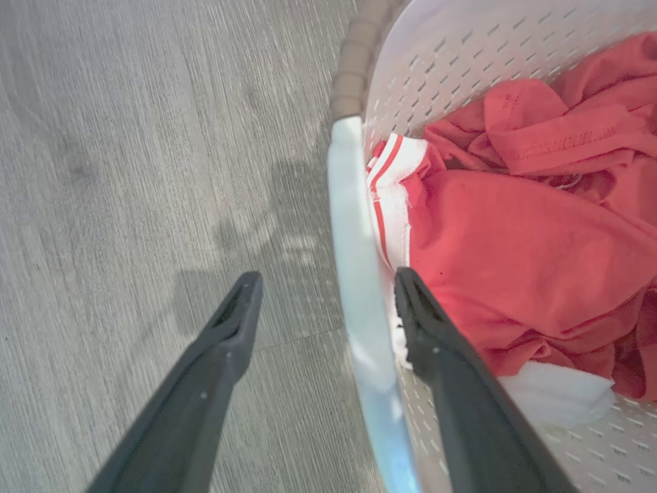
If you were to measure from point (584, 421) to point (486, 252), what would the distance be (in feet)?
0.363

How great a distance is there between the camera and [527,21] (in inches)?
5.74

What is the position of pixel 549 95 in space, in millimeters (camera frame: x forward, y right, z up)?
(178, 123, 84)

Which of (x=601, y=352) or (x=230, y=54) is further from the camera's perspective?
(x=230, y=54)

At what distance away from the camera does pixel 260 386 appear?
0.252 m

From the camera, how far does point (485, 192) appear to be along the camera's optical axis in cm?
18.4

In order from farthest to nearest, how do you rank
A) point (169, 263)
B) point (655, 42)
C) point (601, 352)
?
point (169, 263)
point (601, 352)
point (655, 42)

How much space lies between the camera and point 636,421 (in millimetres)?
176

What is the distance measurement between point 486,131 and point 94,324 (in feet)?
0.986

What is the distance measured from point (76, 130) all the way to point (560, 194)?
0.337 m

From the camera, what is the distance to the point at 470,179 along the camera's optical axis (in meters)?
0.185

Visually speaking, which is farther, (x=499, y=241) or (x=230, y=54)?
(x=230, y=54)

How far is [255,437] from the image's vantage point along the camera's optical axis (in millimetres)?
252

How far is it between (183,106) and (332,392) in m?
0.243

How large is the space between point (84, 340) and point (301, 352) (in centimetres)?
16.3

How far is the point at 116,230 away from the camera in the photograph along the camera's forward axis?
254 mm

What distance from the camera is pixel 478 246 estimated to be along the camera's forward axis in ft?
0.615

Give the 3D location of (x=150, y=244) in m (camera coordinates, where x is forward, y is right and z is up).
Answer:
(0.253, -0.133, 0.001)

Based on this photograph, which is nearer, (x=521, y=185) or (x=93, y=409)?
(x=521, y=185)

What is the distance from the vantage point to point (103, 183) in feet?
0.834

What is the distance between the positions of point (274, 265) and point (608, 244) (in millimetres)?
209

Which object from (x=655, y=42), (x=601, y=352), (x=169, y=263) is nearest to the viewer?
(x=655, y=42)

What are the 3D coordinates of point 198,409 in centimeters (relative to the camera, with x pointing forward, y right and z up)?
(6.6, -2.5, -3.1)
